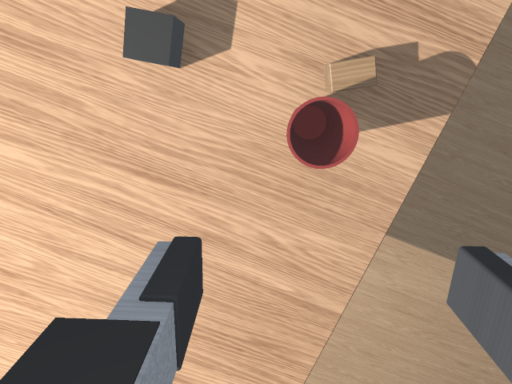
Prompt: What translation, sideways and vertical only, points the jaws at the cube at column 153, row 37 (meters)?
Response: Left 0.136m / up 0.105m.

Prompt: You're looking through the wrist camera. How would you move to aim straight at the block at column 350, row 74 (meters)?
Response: Right 0.068m / up 0.068m.

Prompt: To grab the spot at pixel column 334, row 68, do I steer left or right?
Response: Right.

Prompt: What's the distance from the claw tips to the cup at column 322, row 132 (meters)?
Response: About 0.319m.

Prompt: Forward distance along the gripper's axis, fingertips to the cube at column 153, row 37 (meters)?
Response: About 0.275m.

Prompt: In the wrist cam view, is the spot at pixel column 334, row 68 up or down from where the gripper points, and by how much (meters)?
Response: Up 0.075m.

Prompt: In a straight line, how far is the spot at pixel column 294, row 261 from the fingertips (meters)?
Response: About 0.360m.

